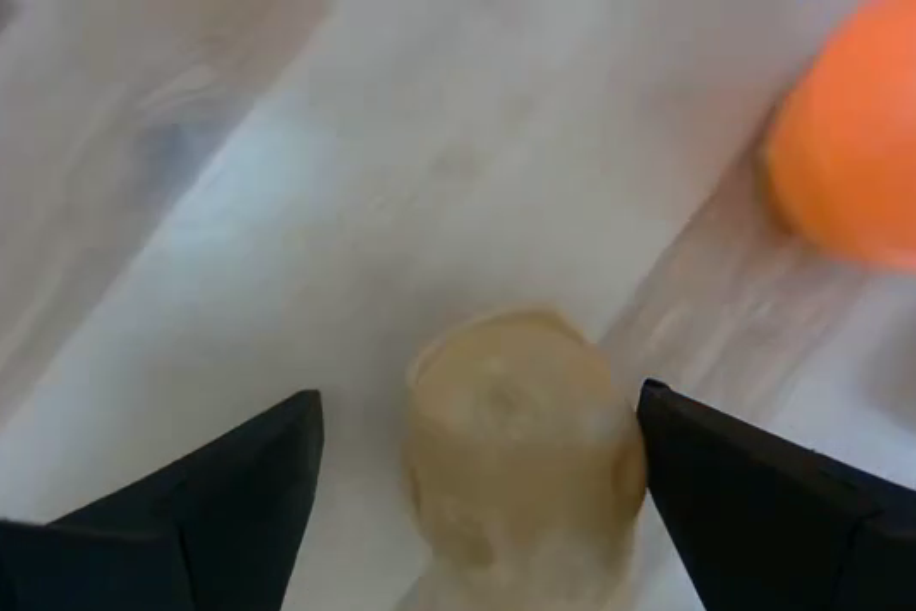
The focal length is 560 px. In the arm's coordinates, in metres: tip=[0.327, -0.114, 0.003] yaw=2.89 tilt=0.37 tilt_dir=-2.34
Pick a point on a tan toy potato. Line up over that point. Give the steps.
Tan toy potato: at (524, 448)
Spot straight below the gripper: (475, 412)
Offset right in the image ≈ 0.003 m
Offset up in the image ≈ -0.002 m
Image right, in the arm's axes = (cos(yaw), sin(yaw)) = (cos(2.89), sin(2.89)) = (-0.969, 0.249)
Image up, in the arm's axes = (-sin(yaw), cos(yaw)) = (-0.249, -0.969)
Move = offset right × image right + offset up × image up = 0.003 × (-0.969, 0.249) + (-0.002) × (-0.249, -0.969) = (-0.002, 0.003) m
New position = tip + move = (0.327, -0.114) + (-0.002, 0.003) = (0.325, -0.111) m
Distance to move = √((-0.002)² + 0.003²) = 0.004 m
Already lined up (within 0.02 m)? 0.004 < 0.02, so yes
